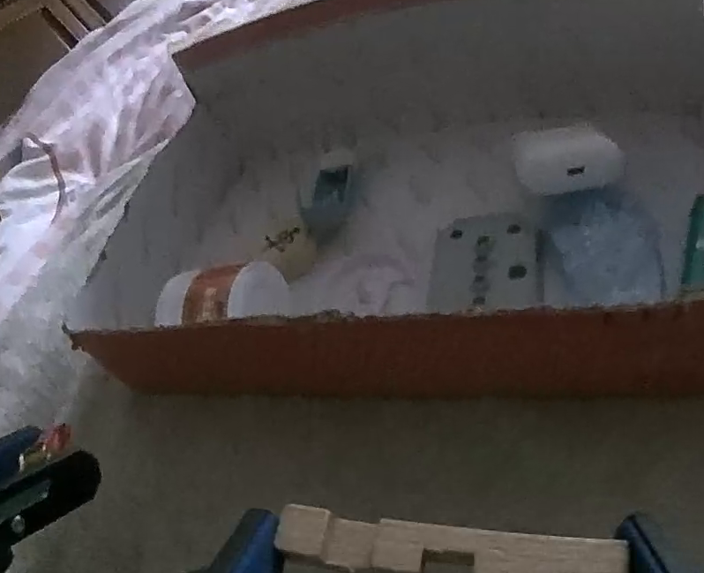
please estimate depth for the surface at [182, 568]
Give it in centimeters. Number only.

17.3

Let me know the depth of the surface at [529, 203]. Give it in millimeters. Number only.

221

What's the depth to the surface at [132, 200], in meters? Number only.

0.261

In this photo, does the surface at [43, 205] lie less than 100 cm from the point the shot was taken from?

Yes

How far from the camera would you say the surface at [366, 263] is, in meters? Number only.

0.233

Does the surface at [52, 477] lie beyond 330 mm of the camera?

No

